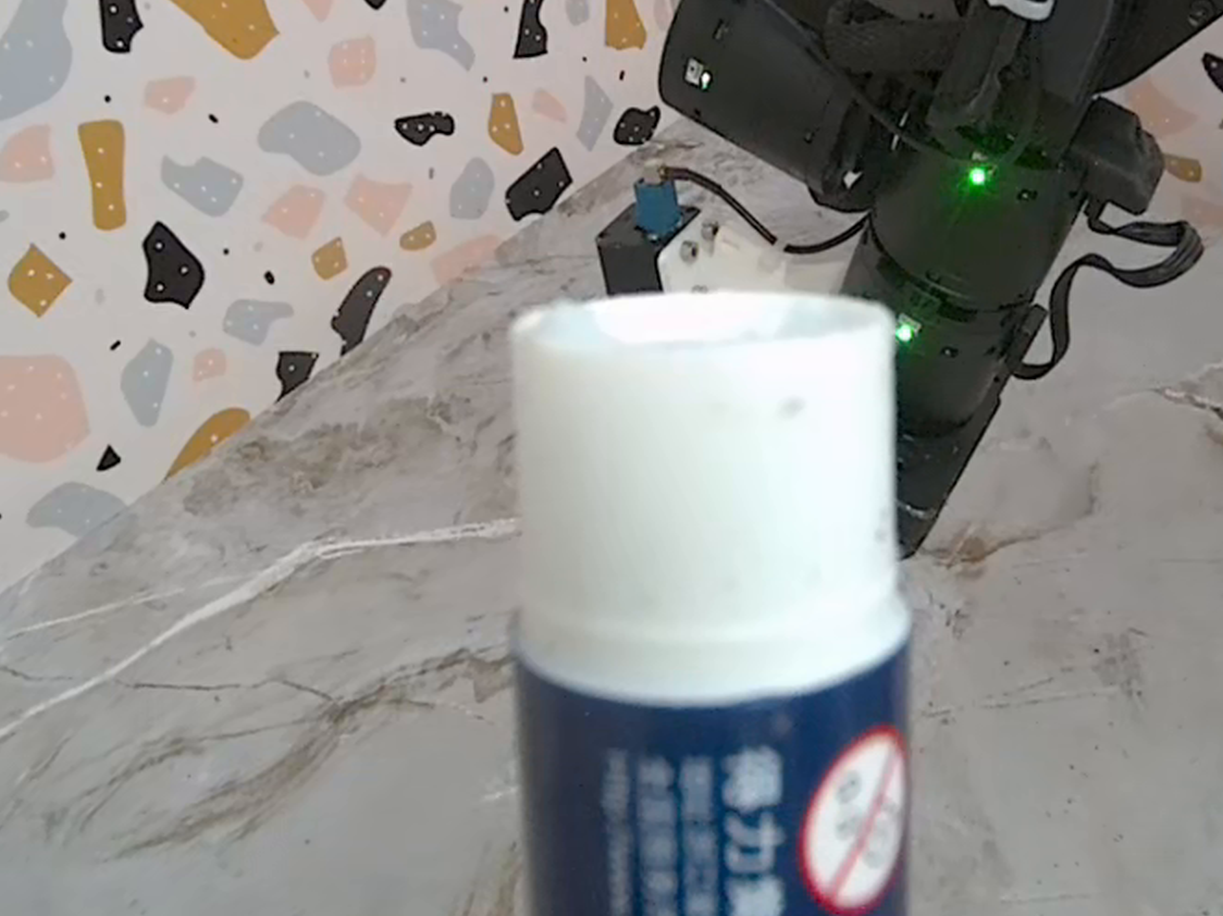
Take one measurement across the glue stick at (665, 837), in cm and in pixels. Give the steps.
Physical span ≈ 2.2 cm
Edges: (524, 839), (907, 834)
Apparent span = sqrt((907 - 524)^2 + (839 - 834)^2) = 383 px
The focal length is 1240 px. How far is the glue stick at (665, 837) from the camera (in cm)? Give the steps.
Depth = focal length * physical span / apparent span = 1240 * 2.2 / 383 = 7.1 cm
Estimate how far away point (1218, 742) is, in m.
0.416
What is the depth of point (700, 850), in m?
0.066
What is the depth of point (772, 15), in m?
0.347
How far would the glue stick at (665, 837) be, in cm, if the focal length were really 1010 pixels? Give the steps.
Depth = focal length * physical span / apparent span = 1010 * 2.2 / 383 = 5.8 cm
